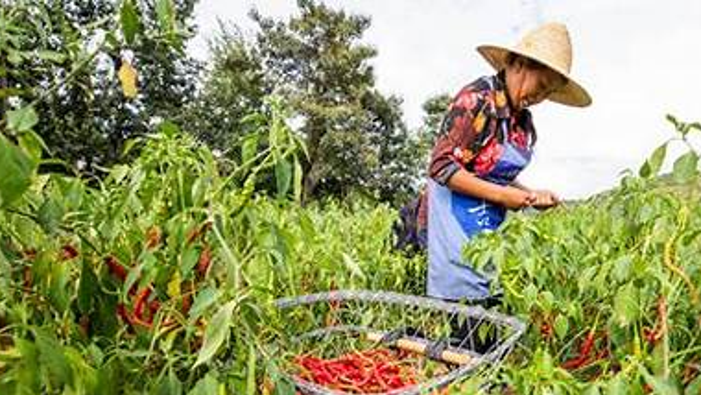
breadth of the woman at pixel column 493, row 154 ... 0.40 metres
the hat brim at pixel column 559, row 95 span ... 0.40 metres
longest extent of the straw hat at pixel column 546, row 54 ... 0.35 metres
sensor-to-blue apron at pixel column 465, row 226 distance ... 2.86 metres
